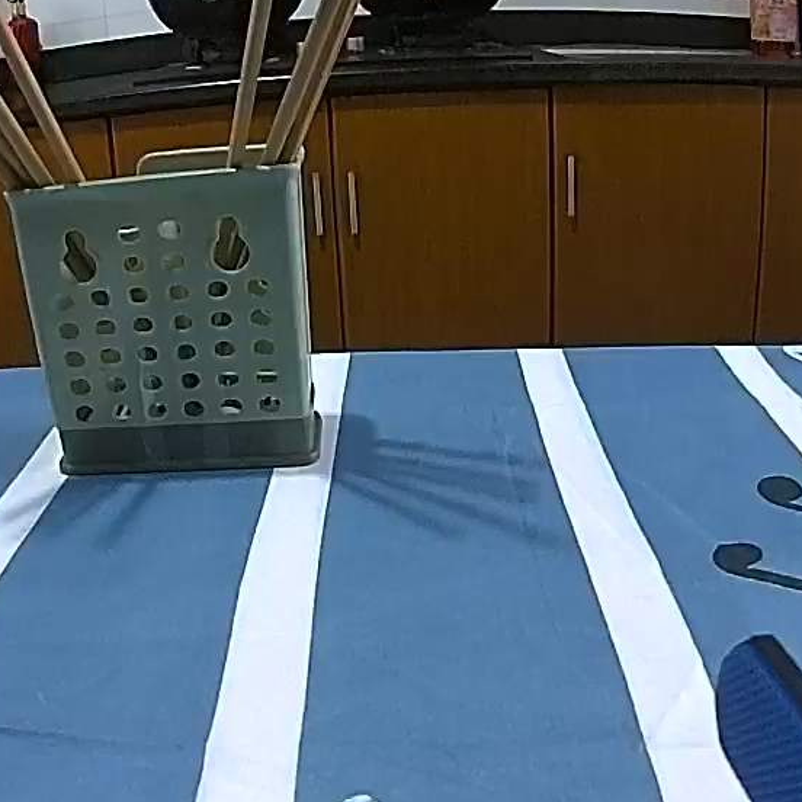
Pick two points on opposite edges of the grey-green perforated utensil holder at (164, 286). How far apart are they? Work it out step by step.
Real size ~ 13.0 cm
Opposite edges: (34, 323), (307, 302)
Size in pixels = sqrt((307 - 34)**2 + (323 - 302)**2) = 274 px
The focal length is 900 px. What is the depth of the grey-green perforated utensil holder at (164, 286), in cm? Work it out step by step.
Depth = focal length * real size / size in pixels = 900 * 13.0 / 274 = 42.7 cm
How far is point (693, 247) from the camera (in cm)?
156.7
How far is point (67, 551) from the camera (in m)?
0.366
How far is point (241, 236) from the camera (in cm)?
38.5
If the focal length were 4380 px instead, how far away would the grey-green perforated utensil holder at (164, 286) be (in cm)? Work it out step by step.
Depth = focal length * real size / size in pixels = 4380 * 13.0 / 274 = 207.8 cm
